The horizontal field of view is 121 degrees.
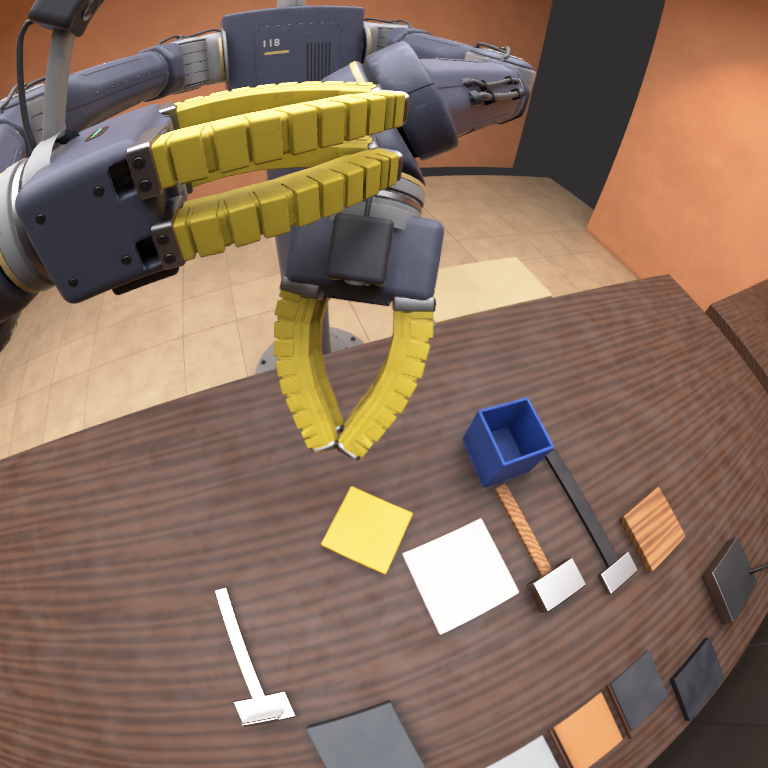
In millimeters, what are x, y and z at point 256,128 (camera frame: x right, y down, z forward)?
(-39, -78, 87)

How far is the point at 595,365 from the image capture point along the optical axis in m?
0.539

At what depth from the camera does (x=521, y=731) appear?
0.239 metres

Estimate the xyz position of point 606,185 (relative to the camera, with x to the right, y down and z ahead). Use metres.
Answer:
(1.846, -1.647, 2.295)

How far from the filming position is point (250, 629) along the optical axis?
0.977 feet

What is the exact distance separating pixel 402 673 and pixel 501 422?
31.3 centimetres

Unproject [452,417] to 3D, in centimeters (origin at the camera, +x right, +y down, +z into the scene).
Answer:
(8.9, 4.4, 46.5)

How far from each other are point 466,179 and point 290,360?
11.554 ft

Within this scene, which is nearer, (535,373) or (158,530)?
(158,530)

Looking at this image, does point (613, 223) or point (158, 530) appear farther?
point (613, 223)

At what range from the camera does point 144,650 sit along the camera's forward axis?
260mm

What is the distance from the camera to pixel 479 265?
1.000 meters

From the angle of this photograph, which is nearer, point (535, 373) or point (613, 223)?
point (535, 373)

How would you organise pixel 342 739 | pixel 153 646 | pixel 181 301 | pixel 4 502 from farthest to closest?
pixel 181 301, pixel 4 502, pixel 153 646, pixel 342 739

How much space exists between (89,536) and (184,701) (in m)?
0.232

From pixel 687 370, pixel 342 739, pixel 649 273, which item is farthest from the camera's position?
pixel 649 273

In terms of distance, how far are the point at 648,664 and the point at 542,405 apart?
1.306 feet

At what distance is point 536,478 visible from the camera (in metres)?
0.420

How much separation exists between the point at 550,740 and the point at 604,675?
0.100 metres

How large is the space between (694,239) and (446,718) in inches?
115.77

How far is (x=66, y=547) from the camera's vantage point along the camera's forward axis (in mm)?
306

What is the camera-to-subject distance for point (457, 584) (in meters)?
0.341

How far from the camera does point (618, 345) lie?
574mm
